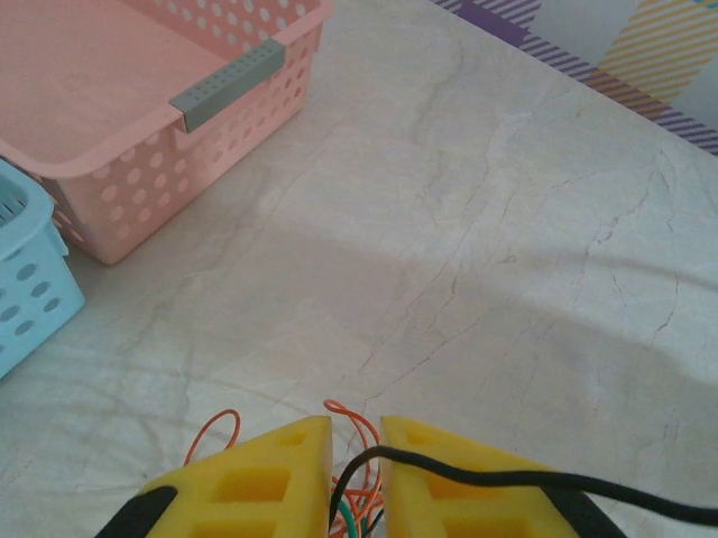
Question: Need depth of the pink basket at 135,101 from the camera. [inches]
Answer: 12.3 in

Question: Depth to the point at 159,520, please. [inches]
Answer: 2.2 in

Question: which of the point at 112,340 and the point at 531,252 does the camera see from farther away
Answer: the point at 531,252

